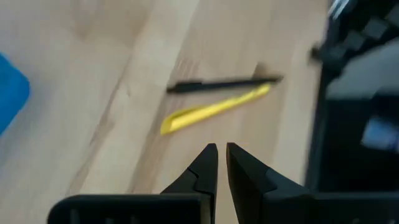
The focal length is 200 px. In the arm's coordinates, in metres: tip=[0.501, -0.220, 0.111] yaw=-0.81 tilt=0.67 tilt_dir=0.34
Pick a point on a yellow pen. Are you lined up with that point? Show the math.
Yellow pen: at (215, 110)
Where the gripper would land if lowered vertically: (180, 157)
Offset right in the image ~ 0.035 m
Offset up in the image ~ 0.050 m
Image right, in the arm's axes = (cos(yaw), sin(yaw)) = (cos(-0.81), sin(-0.81)) = (0.689, -0.724)
Image up, in the arm's axes = (-sin(yaw), cos(yaw)) = (0.724, 0.689)
Move = offset right * image right + offset up * image up = 0.035 * (0.689, -0.724) + 0.050 * (0.724, 0.689) = (0.060, 0.009) m
New position = tip + move = (0.501, -0.220) + (0.060, 0.009) = (0.561, -0.211) m
Length of the move = sqrt(0.060**2 + 0.009**2) = 0.061 m
Lined up (within 0.02 m)? 0.061 >= 0.02, so no
